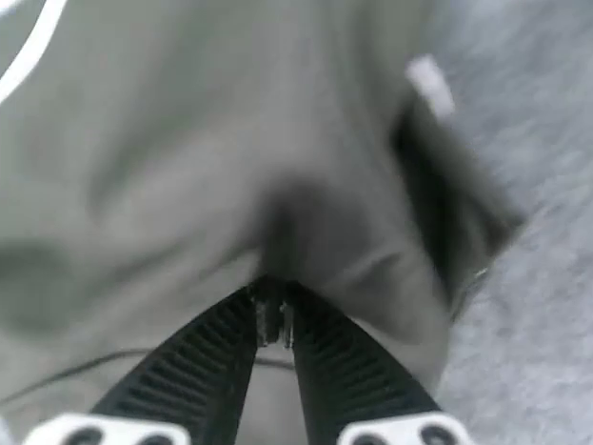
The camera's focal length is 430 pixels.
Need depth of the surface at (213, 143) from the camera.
Estimated at 10.9 cm.
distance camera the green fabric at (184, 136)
Around 10.9 cm.
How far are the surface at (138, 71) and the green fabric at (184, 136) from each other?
Close to 1.8 cm.
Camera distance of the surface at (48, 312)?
It's roughly 13.7 cm from the lens.
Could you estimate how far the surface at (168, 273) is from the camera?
Close to 12.8 cm.
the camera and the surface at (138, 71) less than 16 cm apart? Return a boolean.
True
